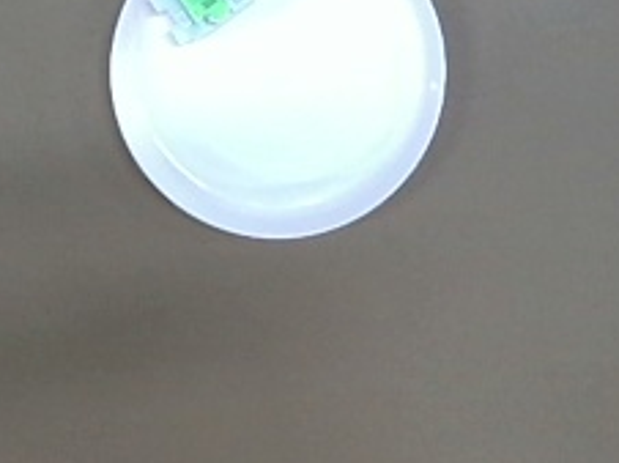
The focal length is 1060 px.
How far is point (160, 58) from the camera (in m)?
0.60
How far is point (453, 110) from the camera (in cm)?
60.0
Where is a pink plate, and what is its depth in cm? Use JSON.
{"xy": [288, 130], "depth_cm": 60.5}
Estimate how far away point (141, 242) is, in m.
0.62
